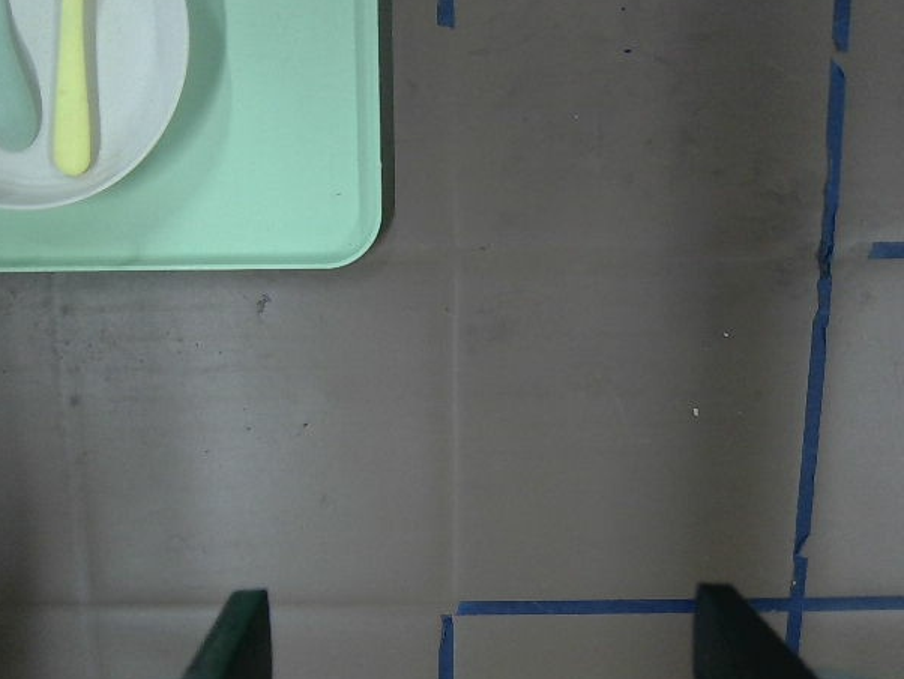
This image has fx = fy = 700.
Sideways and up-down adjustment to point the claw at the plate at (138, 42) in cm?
18.3 centimeters left, then 21.3 centimeters up

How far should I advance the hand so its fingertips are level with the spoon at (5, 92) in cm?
26.8 centimeters

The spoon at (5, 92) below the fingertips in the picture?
no

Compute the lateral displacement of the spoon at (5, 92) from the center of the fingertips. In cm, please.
26.4 centimeters left

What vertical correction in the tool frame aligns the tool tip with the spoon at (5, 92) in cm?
18.5 centimeters up

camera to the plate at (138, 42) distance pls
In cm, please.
40.8 centimeters

